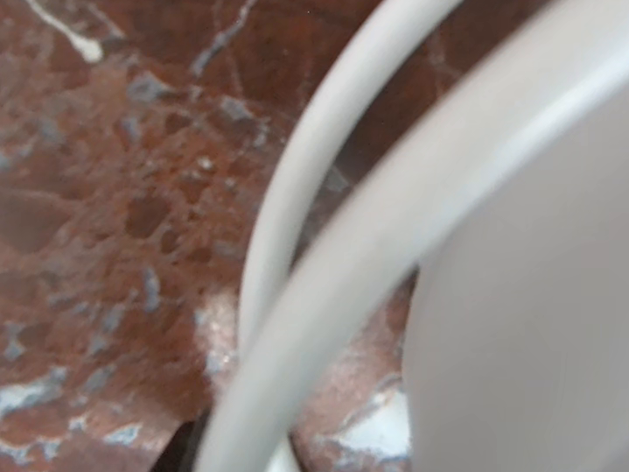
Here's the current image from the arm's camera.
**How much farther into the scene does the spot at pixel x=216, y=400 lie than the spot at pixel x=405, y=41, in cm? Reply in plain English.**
That's about 3.4 centimetres.

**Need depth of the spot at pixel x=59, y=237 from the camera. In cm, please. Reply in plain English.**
The spot at pixel x=59, y=237 sits about 8.6 centimetres away.

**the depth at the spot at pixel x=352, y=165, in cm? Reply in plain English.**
The depth is 8.5 centimetres.

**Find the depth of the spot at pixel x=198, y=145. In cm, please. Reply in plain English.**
It's 8.0 centimetres away.

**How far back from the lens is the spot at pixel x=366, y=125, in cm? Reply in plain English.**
Roughly 8.1 centimetres.

